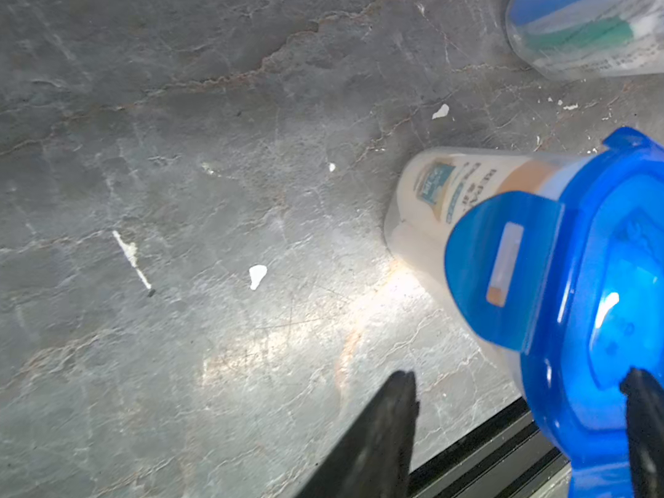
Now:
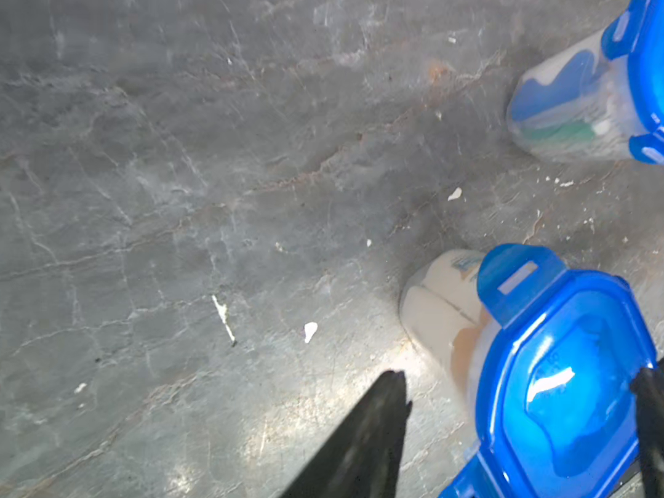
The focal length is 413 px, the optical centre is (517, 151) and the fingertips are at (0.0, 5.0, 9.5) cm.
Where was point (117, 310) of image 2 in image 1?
out of view
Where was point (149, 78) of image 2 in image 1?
out of view
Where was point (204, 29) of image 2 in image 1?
out of view
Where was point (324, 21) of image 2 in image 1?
out of view
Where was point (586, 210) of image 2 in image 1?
[590, 139]
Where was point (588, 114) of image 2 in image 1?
[627, 8]
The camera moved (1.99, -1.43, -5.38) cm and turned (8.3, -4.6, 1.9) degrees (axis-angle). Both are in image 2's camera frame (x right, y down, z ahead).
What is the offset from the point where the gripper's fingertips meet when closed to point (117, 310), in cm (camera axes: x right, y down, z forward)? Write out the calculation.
Match in image 1: out of view, so can't triangulate
Estimated depth ~ 20.3 cm
Right of the camera ~ -19.8 cm
Down from the camera ~ 7.3 cm
Offset = (right, down, depth) - fingertips = (-19.8, 7.3, 20.3) - (0.0, 5.0, 9.5) = (-19.8, 2.3, 10.8) cm
Between the fingers? no
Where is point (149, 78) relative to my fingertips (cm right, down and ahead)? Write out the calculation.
Match in image 1: out of view, so can't triangulate
Estimated depth ~ 21.5 cm
Right of the camera ~ -19.2 cm
Down from the camera ~ -3.6 cm
Offset = (right, down, depth) - fingertips = (-19.2, -3.6, 21.5) - (0.0, 5.0, 9.5) = (-19.2, -8.6, 12.0) cm
Between the fingers? no
